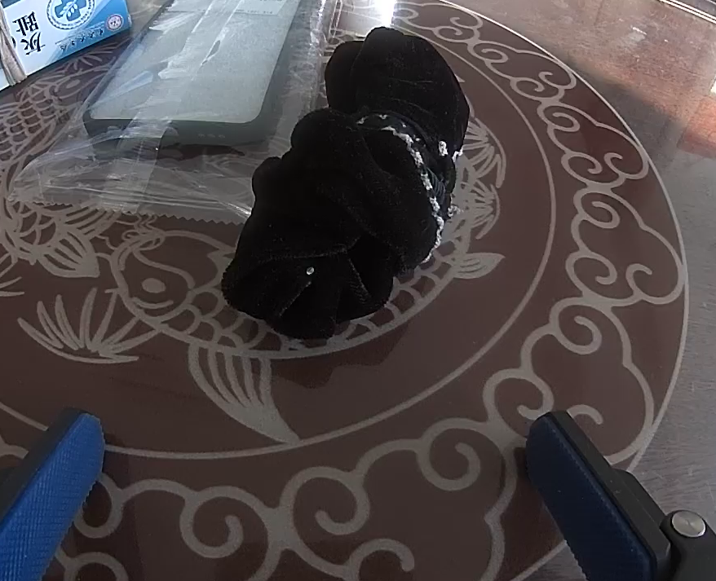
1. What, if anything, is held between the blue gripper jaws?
Nothing, the jaws are empty
2. distance from camera to the spot at pixel (303, 459) in cm? Leave out the unit.
11.8
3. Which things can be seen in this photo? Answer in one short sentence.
A black velvety fabric item, a clear plastic packet with a dark-edged flat object inside, part of a blue and white box, and blue gripper jaws are seen at a round brown surface with fish and swirl patterns.
4. Which is closer to the camera if you compare the spot at pixel (153, 328) and the black velvet scrunchie located at (353, 209)?
black velvet scrunchie located at (353, 209)
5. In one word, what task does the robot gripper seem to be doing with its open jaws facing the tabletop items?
Grasping
6. Find the depth of the spot at pixel (351, 484). Use cm. Leave out the unit.
11.5
